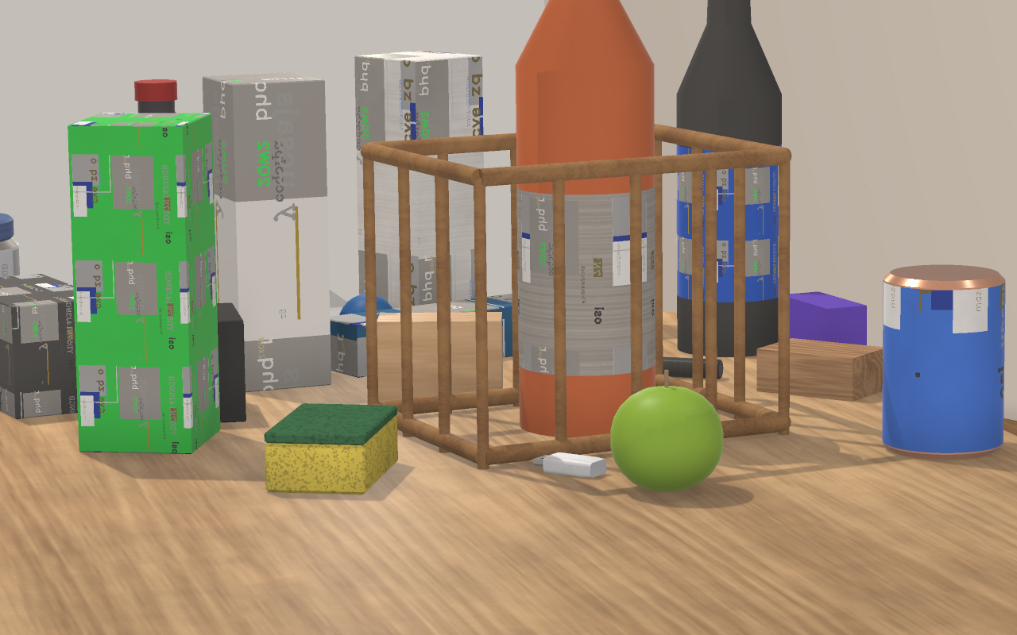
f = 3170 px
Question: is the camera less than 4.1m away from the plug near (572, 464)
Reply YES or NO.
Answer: YES

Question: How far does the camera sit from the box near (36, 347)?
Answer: approximately 2.08m

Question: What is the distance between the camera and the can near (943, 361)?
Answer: approximately 1.91m

